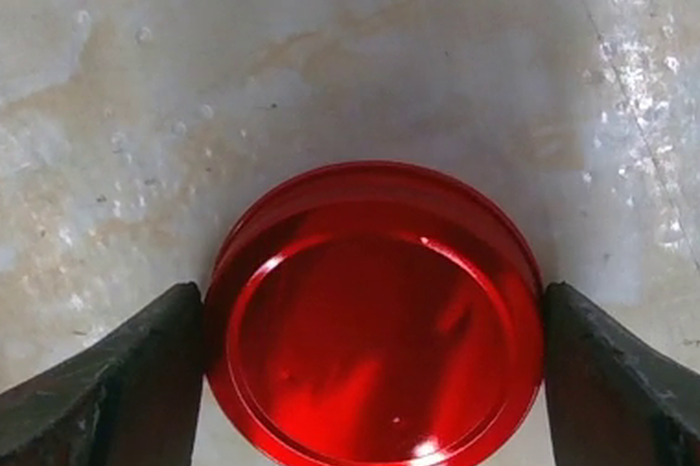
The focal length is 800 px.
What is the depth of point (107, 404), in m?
0.090
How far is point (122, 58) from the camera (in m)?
0.137
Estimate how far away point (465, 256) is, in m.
0.130
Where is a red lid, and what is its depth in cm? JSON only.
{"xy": [374, 286], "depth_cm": 13.3}
